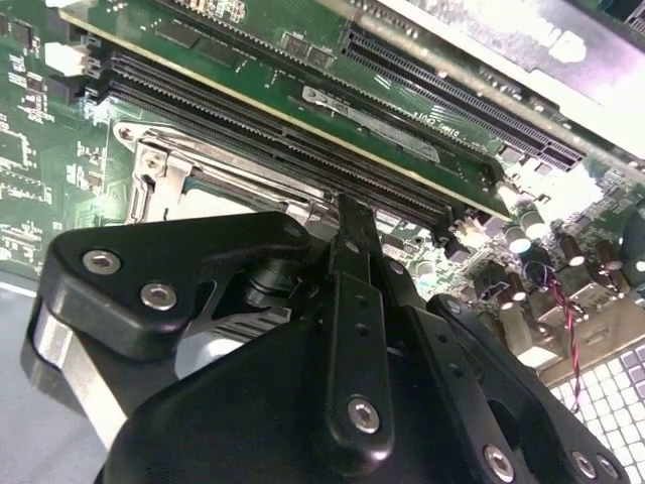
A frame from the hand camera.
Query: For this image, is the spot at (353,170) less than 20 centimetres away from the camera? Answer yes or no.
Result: Yes.
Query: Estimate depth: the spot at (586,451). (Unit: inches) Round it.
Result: ~3 inches.
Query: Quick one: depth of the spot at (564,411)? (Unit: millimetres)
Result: ~88 millimetres.
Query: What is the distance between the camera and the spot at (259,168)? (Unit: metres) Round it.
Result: ~0.16 metres.
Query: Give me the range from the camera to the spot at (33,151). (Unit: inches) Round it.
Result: ~6 inches.
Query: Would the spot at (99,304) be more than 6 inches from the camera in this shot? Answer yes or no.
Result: No.
